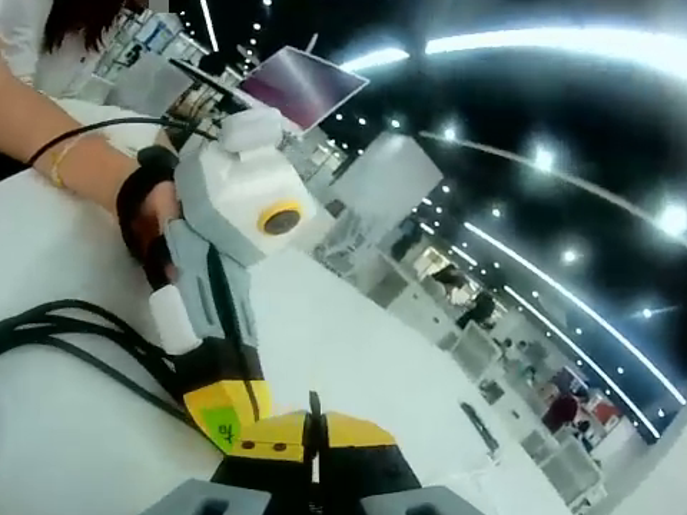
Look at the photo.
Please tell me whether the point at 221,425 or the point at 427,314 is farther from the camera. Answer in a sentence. I think the point at 427,314.
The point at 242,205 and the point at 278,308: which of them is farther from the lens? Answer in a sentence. I'd go with the point at 278,308.
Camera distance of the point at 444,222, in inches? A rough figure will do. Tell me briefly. Roughly 194 inches from the viewpoint.
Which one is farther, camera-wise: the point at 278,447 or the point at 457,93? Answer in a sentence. The point at 457,93 is deeper.
